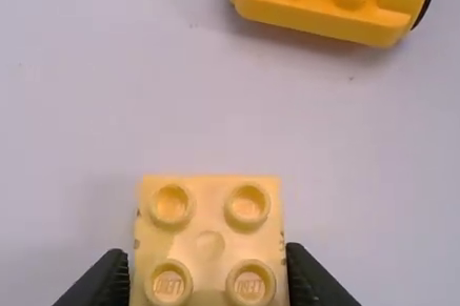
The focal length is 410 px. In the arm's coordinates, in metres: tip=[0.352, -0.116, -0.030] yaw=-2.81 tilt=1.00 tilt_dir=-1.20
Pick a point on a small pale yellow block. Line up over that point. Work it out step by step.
Small pale yellow block: pixel (208, 243)
Where the gripper would land: (204, 268)
Gap right in the image ≈ 0.001 m
Gap up in the image ≈ 0.004 m
Image right, in the arm's axes = (cos(yaw), sin(yaw)) = (cos(-2.81), sin(-2.81)) = (-0.946, -0.326)
Image up, in the arm's axes = (-sin(yaw), cos(yaw)) = (0.326, -0.946)
Move = gap right × image right + gap up × image up = 0.001 × (-0.946, -0.326) + 0.004 × (0.326, -0.946) = (0.000, -0.004) m
Goal = tip + move = (0.352, -0.116) + (0.000, -0.004) = (0.352, -0.120) m
Length of the move = √(0.000² + (-0.004)²) = 0.004 m
Lined up before moving (within 0.02 m)? 0.004 < 0.02, so yes
